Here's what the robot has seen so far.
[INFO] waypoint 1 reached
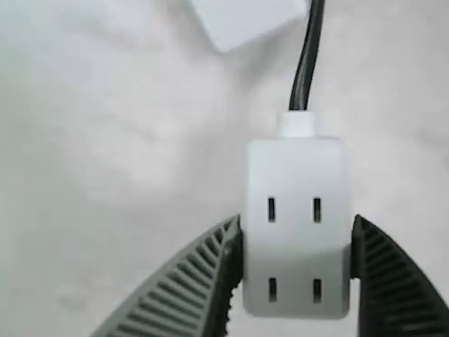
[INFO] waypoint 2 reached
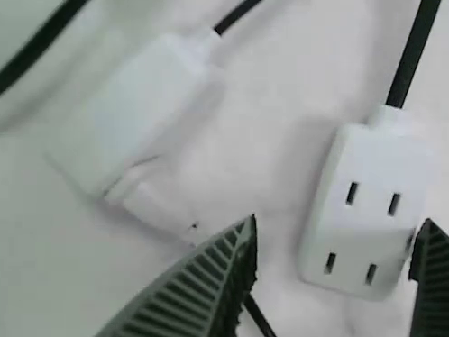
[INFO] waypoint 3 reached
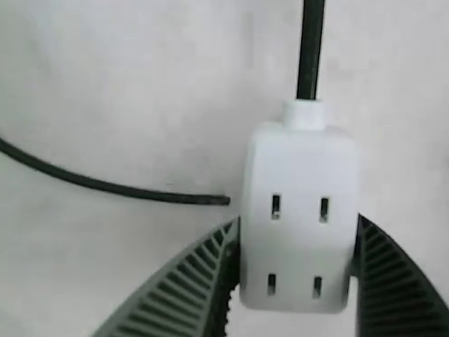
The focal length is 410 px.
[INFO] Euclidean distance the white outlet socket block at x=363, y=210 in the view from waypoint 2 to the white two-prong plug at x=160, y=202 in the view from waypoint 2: 6 centimetres.
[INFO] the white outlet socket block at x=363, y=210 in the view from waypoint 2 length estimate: 6 centimetres.
